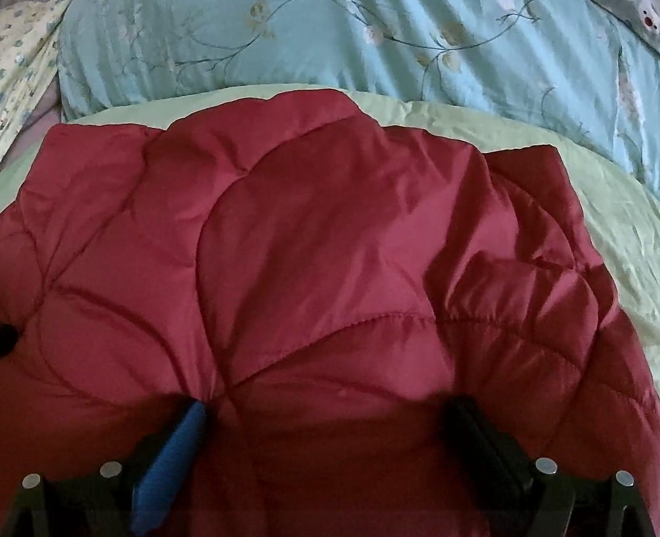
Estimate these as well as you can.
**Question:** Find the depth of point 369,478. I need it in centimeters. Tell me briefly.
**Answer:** The camera is separated from point 369,478 by 8.3 centimetres.

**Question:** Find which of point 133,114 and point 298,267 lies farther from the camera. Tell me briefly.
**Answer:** Between point 133,114 and point 298,267, the more distant from the lens is point 133,114.

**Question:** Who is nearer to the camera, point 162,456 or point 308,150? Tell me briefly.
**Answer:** Between point 162,456 and point 308,150, the lens is nearest to point 162,456.

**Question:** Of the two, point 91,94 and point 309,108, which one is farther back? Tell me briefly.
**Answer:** Of point 91,94 and point 309,108, the more remote from the camera is point 91,94.

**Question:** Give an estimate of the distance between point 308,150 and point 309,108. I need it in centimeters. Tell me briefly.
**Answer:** Measured point to point, point 308,150 and point 309,108 are 3.8 centimetres apart.

